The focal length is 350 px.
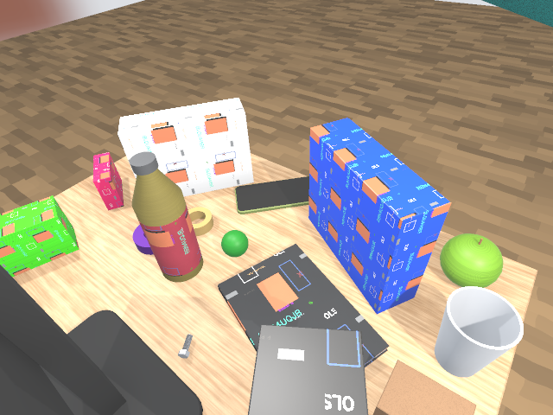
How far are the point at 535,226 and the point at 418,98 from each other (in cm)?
116.4

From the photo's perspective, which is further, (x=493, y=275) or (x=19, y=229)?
(x=19, y=229)

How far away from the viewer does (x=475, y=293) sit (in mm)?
387

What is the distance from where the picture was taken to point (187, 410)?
38.6 centimetres

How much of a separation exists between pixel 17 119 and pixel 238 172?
7.985 ft

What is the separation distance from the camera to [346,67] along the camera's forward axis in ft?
8.878

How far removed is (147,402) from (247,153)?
41.6cm

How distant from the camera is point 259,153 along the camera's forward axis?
75.09 inches

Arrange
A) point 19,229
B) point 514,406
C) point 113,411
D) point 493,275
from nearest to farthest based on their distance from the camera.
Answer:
point 113,411 < point 493,275 < point 19,229 < point 514,406

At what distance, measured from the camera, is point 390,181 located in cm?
39.2

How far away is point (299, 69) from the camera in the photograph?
2729 mm

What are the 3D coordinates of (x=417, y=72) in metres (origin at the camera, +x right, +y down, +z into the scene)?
(1.047, -1.002, 2.579)

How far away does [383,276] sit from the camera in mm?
420

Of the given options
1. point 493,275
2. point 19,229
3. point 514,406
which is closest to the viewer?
point 493,275

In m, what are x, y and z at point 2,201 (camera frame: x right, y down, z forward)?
(-1.355, -0.032, 1.719)

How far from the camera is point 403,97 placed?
2.301 meters

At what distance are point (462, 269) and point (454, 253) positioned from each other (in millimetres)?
22

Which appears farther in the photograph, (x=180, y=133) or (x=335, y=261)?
(x=180, y=133)

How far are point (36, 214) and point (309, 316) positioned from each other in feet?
1.445

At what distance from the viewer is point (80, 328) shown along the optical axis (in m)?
0.467

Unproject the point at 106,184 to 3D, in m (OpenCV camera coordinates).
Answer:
(-0.301, -0.041, 0.618)

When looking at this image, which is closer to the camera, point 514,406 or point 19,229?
point 19,229

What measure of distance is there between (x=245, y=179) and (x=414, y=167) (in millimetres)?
1312
